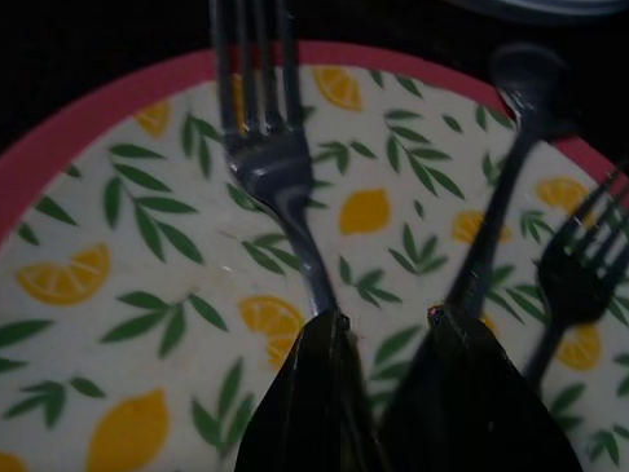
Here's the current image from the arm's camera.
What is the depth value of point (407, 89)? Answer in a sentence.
It's about 16.5cm away.
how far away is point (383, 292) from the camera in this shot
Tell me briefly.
Roughly 13.1cm.
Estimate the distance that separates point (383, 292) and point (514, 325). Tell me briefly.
Around 3.7cm.
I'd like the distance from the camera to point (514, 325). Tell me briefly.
13.6cm.
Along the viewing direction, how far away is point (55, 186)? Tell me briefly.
Roughly 12.4cm from the viewpoint.
